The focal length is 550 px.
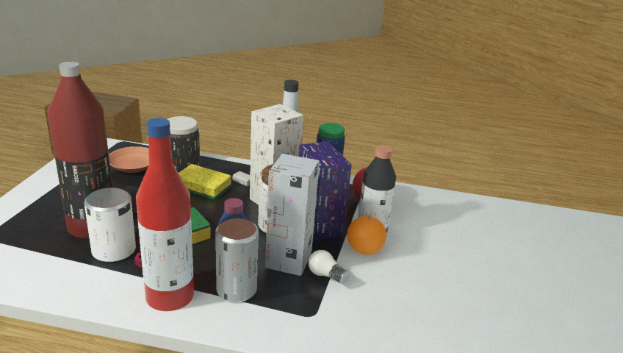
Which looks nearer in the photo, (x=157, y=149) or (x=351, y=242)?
(x=157, y=149)

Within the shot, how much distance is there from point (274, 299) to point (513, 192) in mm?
2109

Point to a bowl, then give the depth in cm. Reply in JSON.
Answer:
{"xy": [130, 159], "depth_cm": 126.8}

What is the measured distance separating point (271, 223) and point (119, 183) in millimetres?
440

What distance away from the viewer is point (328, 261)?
3.049 ft

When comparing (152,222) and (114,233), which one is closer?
(152,222)

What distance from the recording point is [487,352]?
0.823m

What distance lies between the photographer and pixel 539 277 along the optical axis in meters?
0.994

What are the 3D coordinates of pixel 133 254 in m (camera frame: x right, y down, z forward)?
(-0.315, 0.137, 0.969)

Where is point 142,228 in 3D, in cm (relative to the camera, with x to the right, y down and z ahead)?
(-24.2, 7.4, 78.7)

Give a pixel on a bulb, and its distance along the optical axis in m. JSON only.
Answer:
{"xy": [328, 266], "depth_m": 0.925}

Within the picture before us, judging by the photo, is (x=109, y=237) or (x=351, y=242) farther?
(x=351, y=242)

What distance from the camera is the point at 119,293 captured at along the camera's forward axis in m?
0.879

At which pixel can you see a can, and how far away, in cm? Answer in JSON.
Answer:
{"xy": [110, 224], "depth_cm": 90.5}

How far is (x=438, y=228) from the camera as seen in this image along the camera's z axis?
1.114 m

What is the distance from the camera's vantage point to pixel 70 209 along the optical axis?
975 mm

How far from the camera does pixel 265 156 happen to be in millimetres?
1073

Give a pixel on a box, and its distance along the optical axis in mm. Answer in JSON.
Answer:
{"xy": [329, 189], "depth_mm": 998}

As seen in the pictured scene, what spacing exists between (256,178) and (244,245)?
30.9 centimetres

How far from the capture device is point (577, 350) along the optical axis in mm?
841

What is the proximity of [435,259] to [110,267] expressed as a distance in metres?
0.578
